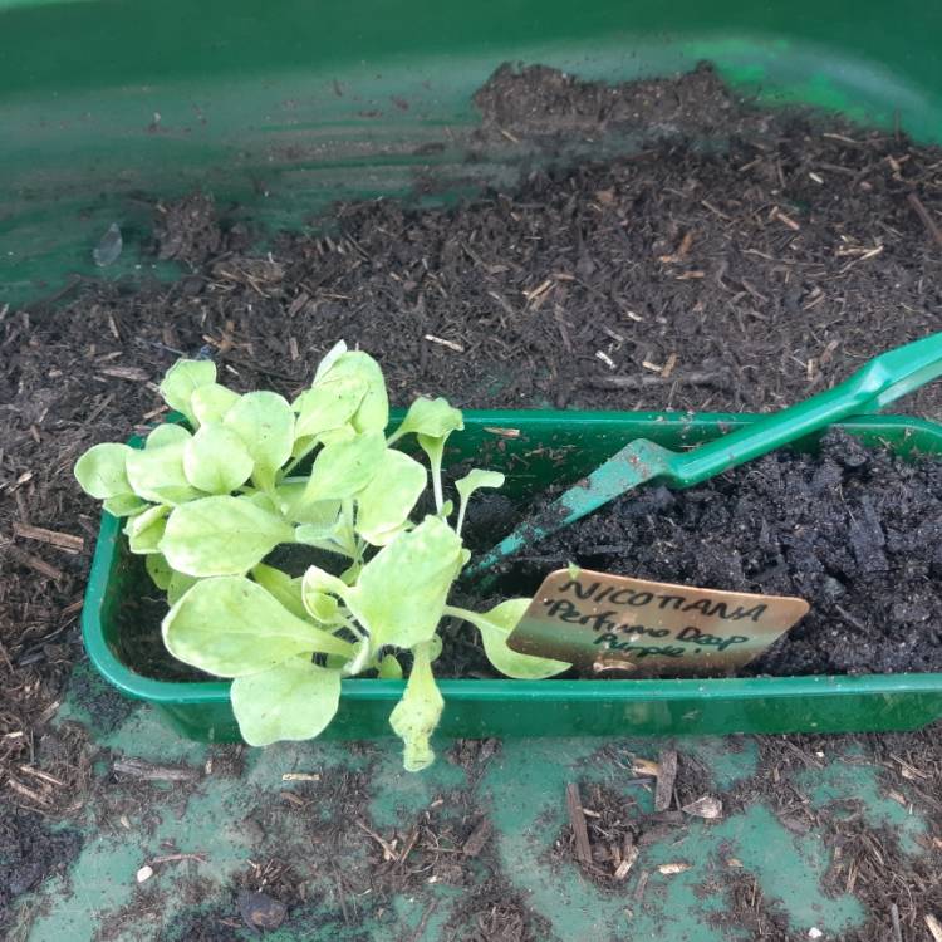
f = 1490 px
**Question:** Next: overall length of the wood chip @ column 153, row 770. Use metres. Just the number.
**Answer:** 0.031

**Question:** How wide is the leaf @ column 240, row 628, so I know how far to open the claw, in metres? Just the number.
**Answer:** 0.029

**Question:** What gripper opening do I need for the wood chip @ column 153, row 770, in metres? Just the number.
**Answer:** 0.006

